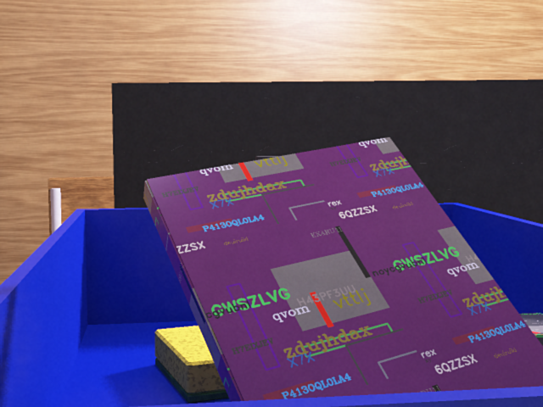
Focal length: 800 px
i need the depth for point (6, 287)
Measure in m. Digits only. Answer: 0.412
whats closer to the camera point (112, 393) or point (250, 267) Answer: point (250, 267)
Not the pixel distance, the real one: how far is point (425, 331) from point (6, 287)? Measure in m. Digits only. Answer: 0.218
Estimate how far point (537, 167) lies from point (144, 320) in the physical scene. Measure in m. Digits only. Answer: 0.634
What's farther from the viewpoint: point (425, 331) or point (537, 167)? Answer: point (537, 167)
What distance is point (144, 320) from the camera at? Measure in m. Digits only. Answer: 0.819
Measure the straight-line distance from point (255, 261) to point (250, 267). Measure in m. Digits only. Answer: 0.005
